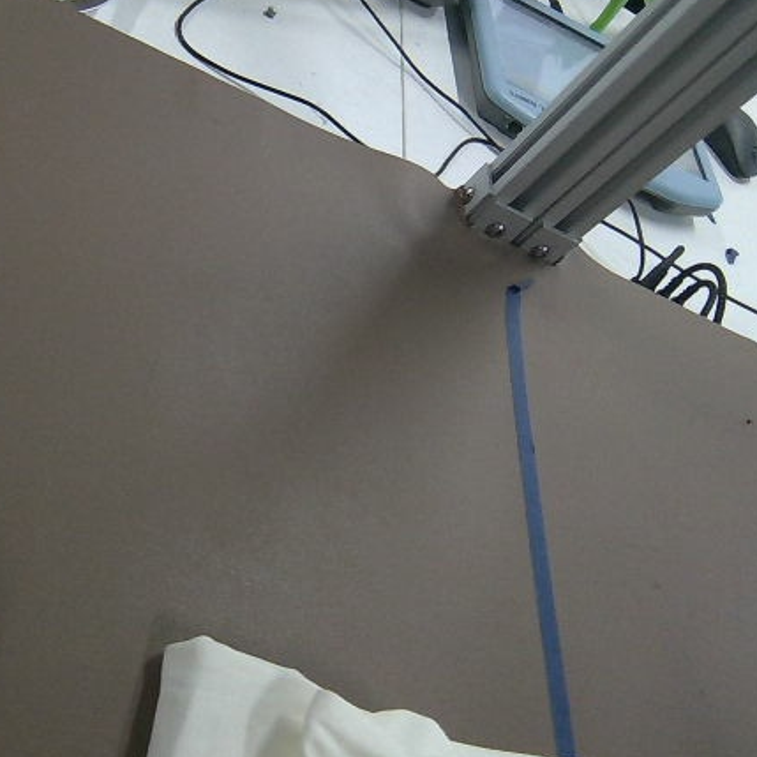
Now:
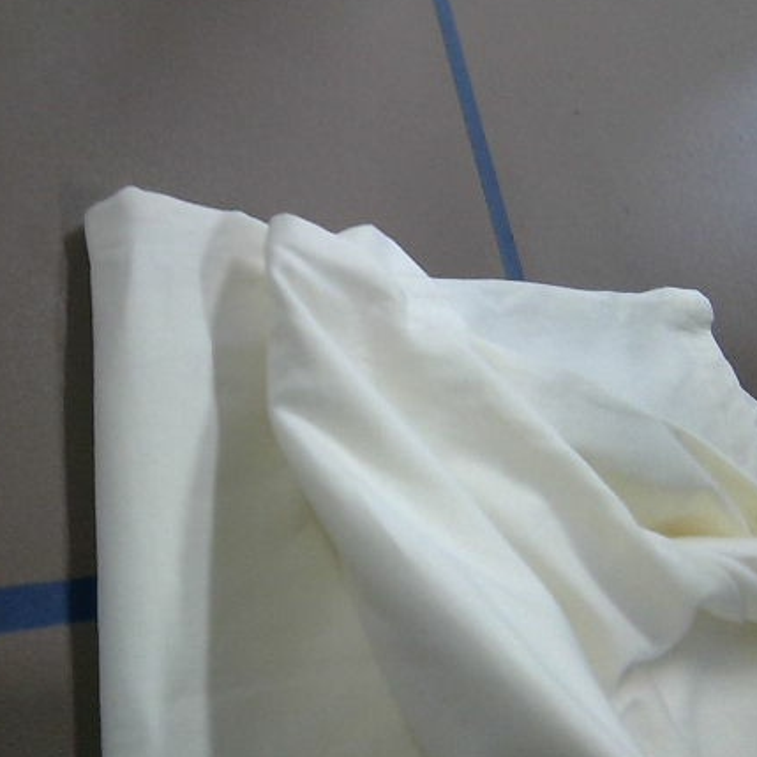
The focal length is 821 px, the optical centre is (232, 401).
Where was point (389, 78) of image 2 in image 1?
[467, 544]
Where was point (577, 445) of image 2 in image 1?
out of view
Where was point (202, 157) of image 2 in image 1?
[280, 603]
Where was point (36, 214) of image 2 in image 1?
[129, 639]
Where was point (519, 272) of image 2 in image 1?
[570, 746]
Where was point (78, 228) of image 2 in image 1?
[158, 656]
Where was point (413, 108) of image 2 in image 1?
[487, 573]
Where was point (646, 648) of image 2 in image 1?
out of view
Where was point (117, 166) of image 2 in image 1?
[206, 604]
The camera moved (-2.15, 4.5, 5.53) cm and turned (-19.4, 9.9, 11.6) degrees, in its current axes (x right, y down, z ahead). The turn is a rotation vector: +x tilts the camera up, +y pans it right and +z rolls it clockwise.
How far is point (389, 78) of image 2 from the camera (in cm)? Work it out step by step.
In image 1: (467, 544)
Lens distortion: small
Corrected for the turn = (467, 544) rotated by (19.4, -9.9, -11.6) degrees = (315, 230)
Shift in y = 230 - 78 = 152 px
Pixels from centre = 230 - 401 = -171 px
Depth = (focal length * move down - pixels from centre * move ahead) / shift = (821 * 4.5 - (-171) * 5.53) / 152 = (3694.5 - (-945.63)) / 152 = 4640.13 / 152 = 30.5 cm
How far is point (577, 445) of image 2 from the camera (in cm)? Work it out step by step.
In image 1: out of view, so can't triangulate
Depth ~ 26.1 cm
